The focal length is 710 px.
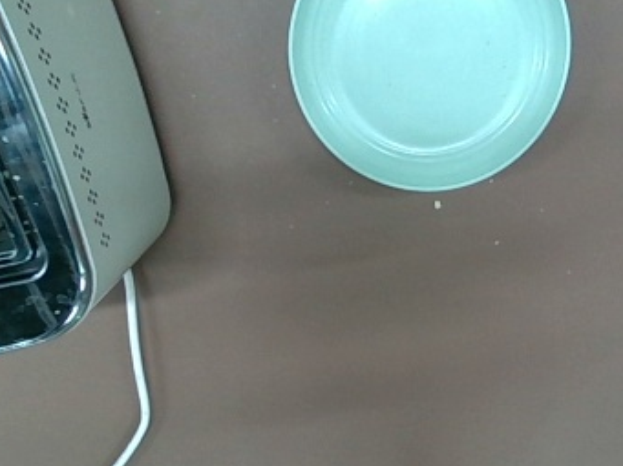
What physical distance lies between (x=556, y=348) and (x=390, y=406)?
0.154 meters

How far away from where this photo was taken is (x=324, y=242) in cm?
57.5

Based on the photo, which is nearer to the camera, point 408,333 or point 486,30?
point 486,30

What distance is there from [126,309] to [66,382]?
9.5 cm

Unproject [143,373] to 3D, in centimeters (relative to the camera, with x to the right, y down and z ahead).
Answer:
(-14.3, 12.1, 62.5)

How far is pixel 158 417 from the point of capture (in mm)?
642

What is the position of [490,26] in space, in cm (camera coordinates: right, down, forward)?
(12.9, -14.8, 50.0)

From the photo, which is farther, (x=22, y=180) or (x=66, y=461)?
(x=66, y=461)

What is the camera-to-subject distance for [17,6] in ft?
1.262

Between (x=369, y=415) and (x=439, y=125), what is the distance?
0.870ft

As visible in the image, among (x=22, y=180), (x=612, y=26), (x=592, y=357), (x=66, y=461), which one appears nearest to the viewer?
(x=22, y=180)

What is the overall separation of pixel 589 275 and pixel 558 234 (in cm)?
4.6

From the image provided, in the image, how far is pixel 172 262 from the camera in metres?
0.593

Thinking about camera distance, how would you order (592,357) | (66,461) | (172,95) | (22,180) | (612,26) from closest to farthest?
(22,180) → (612,26) → (172,95) → (592,357) → (66,461)

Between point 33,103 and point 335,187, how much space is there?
0.794 ft

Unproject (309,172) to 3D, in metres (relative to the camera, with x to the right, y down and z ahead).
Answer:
(0.000, -0.047, 0.558)

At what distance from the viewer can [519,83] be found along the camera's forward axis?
20.02 inches

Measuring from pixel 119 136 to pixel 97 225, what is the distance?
0.261 ft

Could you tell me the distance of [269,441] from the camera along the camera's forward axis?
0.641 meters

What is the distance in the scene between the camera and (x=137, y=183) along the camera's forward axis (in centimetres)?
49.6

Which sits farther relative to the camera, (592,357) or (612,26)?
(592,357)

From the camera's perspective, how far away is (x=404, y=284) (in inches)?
22.83

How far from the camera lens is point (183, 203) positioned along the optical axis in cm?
57.5
